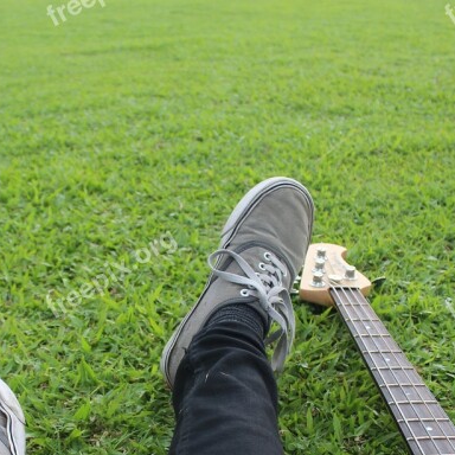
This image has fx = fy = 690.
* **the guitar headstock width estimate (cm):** 10.0
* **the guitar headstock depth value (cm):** 109.7
